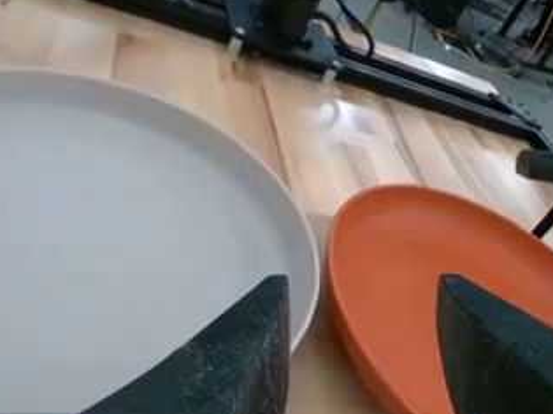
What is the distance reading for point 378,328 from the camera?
0.269 metres

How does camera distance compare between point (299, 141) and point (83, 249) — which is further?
point (299, 141)

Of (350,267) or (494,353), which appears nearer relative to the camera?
(494,353)

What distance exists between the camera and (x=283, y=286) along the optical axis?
0.102 meters

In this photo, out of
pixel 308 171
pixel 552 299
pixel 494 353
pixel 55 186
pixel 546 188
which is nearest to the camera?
pixel 494 353

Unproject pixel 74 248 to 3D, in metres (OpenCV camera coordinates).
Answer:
(-0.084, 0.017, 0.244)

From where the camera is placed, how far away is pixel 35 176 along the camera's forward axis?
10.32 inches

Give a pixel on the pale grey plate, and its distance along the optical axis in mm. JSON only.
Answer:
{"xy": [4, 230], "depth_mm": 237}

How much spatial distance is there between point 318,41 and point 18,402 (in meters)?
0.511

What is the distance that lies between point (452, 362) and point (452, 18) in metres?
4.480

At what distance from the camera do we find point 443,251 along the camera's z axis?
340 millimetres

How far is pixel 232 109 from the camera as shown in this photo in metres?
0.475

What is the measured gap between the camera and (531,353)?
0.069 meters

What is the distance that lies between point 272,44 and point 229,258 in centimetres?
35.4

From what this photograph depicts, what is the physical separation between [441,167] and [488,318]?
495 millimetres

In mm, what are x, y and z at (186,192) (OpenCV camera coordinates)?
(-44, -8, 287)

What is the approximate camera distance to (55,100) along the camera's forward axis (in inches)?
11.22

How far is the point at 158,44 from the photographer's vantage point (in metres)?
0.511
